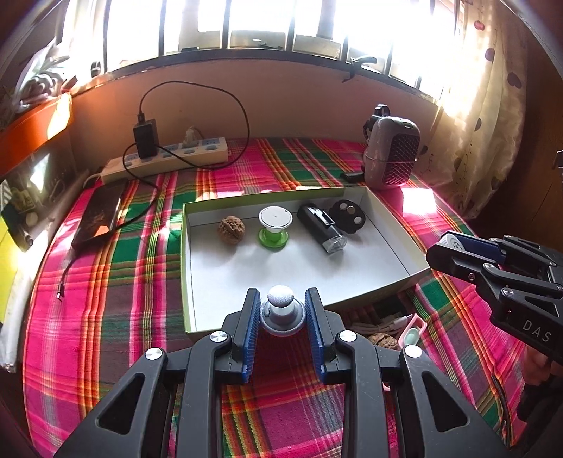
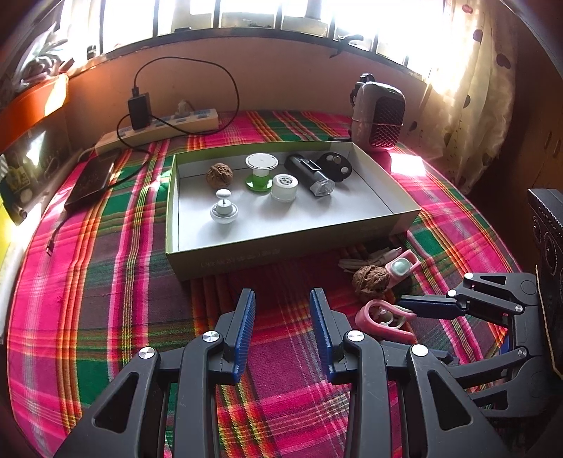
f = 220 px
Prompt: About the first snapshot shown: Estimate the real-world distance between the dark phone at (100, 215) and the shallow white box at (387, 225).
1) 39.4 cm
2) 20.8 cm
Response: 1) 39.4 cm

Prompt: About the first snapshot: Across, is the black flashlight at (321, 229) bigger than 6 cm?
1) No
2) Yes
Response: 1) No

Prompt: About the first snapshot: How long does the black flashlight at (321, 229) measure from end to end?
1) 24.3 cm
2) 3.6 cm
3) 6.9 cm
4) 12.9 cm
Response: 3) 6.9 cm

